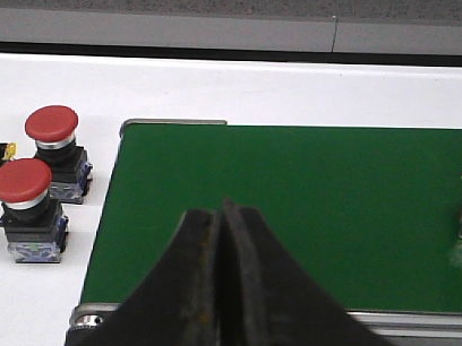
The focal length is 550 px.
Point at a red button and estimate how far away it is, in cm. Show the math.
Pixel: (51, 124)
Edges: (25, 123), (77, 123)
Span in the image = 77 - 25 = 52 px
Actual span: about 3.7 cm
Depth = focal length * actual span / span in the image = 550 * 3.7 / 52 = 39.1 cm
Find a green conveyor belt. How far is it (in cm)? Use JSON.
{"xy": [364, 201], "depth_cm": 35.5}
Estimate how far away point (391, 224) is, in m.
0.34
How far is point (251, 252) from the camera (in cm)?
9.5
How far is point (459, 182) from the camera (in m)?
0.37
